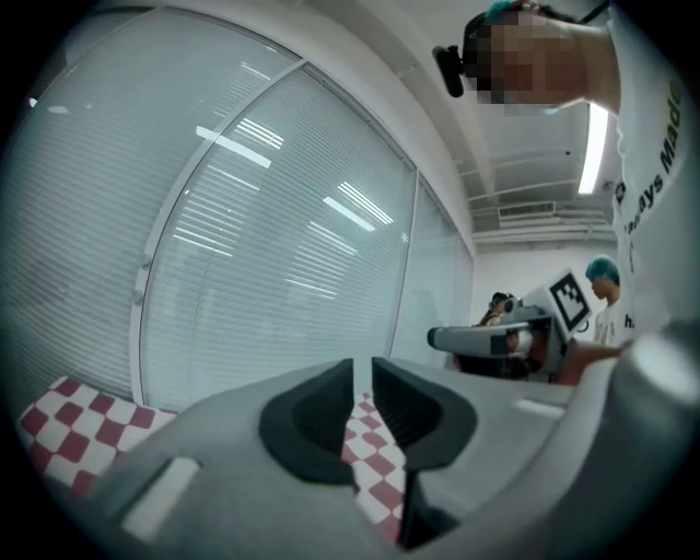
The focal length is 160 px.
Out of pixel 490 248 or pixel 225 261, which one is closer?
pixel 225 261

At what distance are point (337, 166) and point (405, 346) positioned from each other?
112.1 centimetres

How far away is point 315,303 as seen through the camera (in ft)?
2.044

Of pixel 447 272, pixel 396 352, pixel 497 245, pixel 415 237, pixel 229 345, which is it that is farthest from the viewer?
pixel 497 245

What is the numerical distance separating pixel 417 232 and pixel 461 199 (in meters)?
1.545

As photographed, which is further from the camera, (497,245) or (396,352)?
(497,245)

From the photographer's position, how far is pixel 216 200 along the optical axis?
1.261 feet

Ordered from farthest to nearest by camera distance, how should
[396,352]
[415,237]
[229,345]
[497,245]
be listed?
[497,245], [415,237], [396,352], [229,345]

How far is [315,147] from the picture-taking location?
23.78 inches

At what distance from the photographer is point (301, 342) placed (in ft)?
1.897

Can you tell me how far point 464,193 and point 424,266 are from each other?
1.979 meters

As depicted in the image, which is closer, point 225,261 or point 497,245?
point 225,261

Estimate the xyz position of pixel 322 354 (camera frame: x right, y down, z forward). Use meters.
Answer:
(-0.135, 0.314, 0.631)

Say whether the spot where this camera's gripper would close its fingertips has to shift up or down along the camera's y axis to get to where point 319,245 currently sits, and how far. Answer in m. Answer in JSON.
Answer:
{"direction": "up", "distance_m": 0.182}

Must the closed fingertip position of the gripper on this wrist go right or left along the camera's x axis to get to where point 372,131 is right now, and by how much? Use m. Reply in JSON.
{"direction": "right", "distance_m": 0.104}

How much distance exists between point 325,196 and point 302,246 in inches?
9.68

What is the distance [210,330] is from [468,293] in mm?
2853

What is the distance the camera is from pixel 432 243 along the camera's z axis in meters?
1.313

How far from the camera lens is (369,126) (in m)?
0.846

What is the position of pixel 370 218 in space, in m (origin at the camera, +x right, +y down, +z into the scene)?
(0.078, -0.309, 0.822)

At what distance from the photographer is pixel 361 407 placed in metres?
0.636

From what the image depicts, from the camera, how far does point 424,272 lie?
1.204 meters

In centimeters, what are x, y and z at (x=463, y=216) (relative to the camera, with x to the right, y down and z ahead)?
(151.2, -87.1, 199.9)

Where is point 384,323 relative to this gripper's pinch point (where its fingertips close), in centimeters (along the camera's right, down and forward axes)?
(15.4, 19.7, 77.7)

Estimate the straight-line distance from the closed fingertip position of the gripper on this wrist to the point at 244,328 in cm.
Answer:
50.4

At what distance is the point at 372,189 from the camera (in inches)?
32.94

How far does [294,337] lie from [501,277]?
10.466ft
